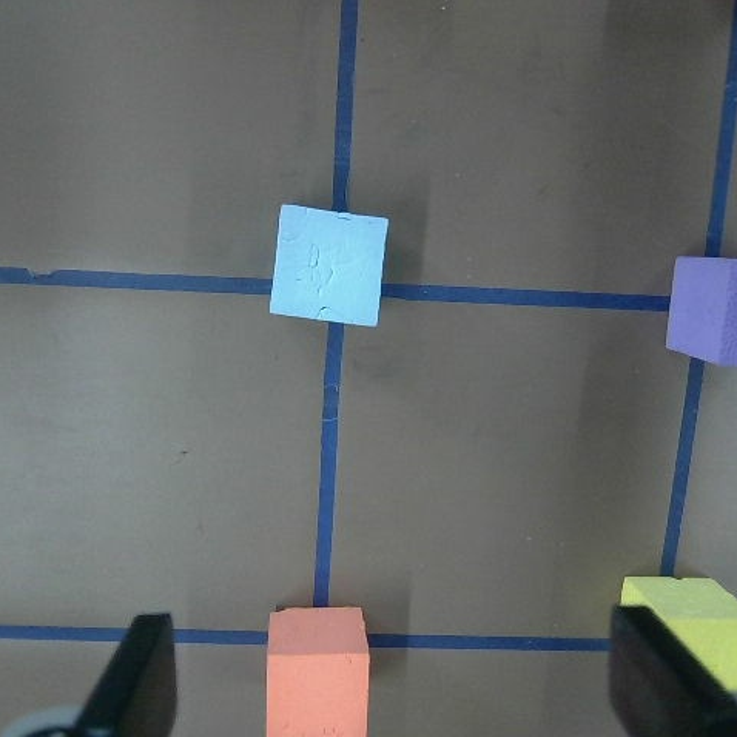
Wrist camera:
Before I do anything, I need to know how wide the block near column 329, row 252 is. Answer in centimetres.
About 5.8 cm across.
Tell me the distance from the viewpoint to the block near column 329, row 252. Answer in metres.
It's 0.390 m away.
